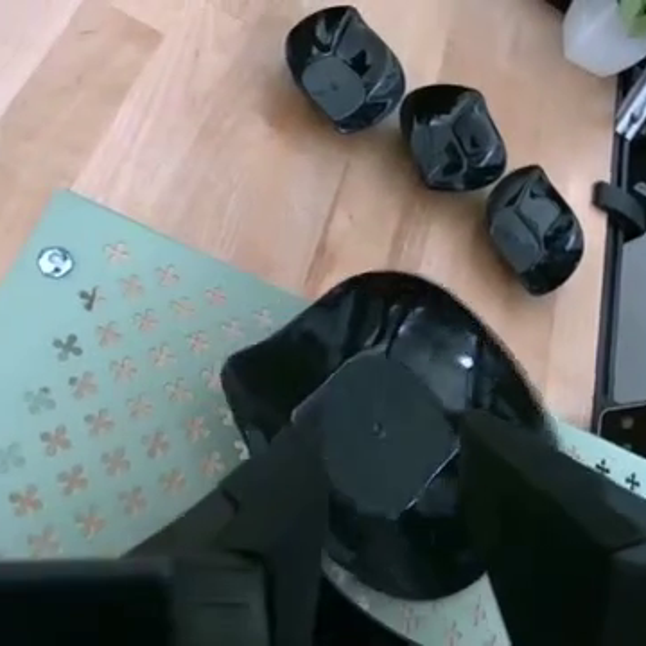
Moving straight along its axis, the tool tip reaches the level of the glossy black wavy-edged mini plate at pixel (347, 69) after 33 cm.
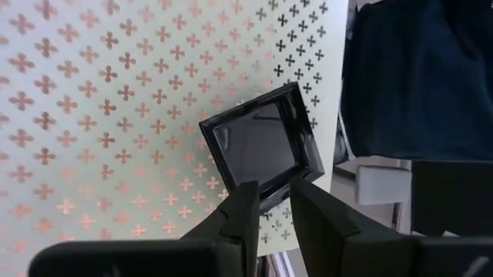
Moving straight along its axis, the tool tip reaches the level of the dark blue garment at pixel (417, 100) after 34 cm.
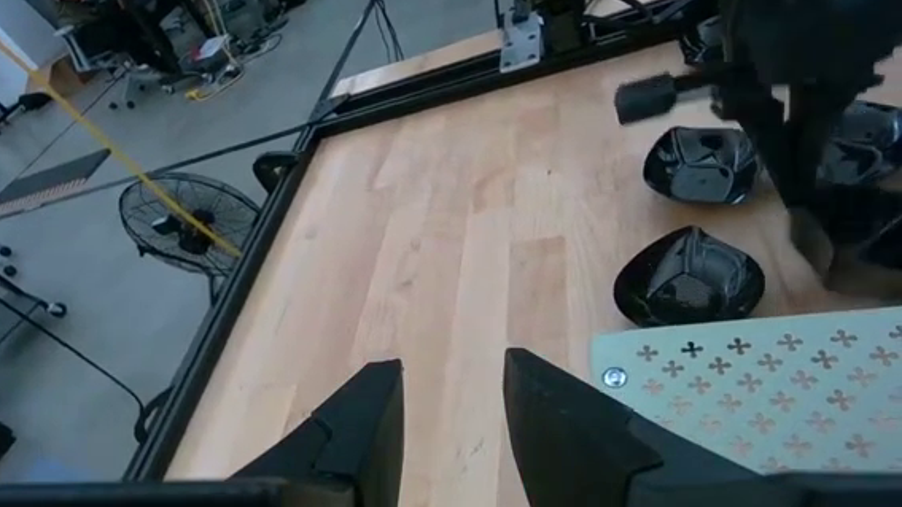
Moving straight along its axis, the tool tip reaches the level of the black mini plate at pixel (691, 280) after 23 cm.
